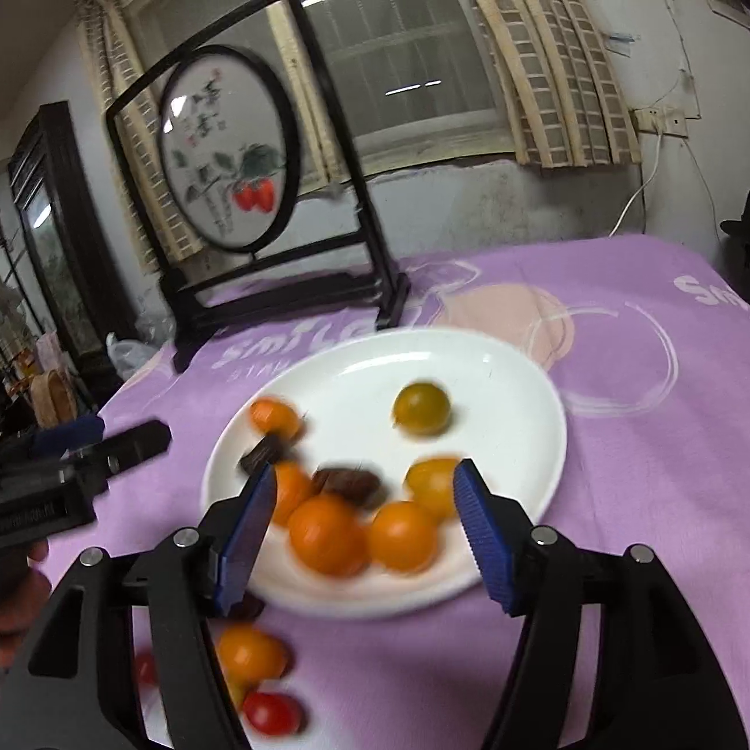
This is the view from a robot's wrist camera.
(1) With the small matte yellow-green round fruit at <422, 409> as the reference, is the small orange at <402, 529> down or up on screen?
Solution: Down
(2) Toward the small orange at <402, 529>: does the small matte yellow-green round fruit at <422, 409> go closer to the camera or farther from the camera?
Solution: Closer
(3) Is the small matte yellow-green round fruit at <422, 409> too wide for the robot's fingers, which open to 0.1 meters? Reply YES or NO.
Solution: NO
